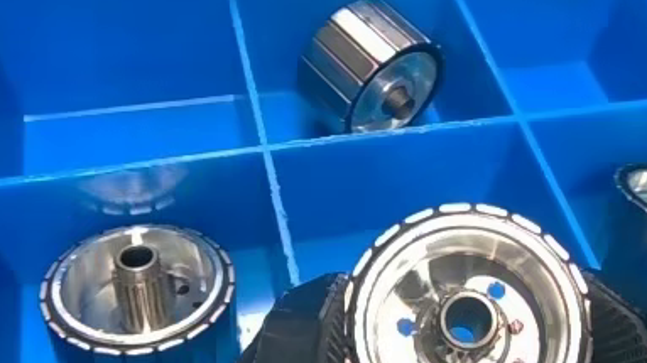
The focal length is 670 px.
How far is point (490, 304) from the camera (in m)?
0.095
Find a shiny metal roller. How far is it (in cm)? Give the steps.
Location: (367, 68)
Opposite edges: (320, 119), (412, 27)
Size in the image = √((412 − 320)² + (119 − 27)²) = 130 px
Actual size ≈ 2.9 cm
Distance from the camera = focal length × actual size / size in the image = 670 × 2.9 / 130 = 14.9 cm
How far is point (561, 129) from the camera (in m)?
0.151
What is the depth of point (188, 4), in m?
0.147
